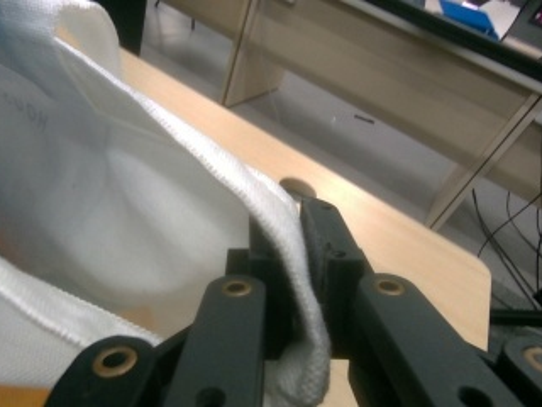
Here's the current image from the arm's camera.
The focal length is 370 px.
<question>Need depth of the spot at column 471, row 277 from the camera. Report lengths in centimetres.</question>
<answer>43.6 cm</answer>
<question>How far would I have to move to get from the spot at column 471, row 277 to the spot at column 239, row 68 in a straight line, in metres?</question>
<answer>1.696 m</answer>
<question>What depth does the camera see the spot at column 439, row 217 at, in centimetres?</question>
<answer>167.1 cm</answer>
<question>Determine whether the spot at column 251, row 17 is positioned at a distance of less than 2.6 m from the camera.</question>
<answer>yep</answer>
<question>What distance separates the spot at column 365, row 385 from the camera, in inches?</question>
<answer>2.8 in</answer>
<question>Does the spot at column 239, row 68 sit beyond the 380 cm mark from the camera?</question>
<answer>nope</answer>
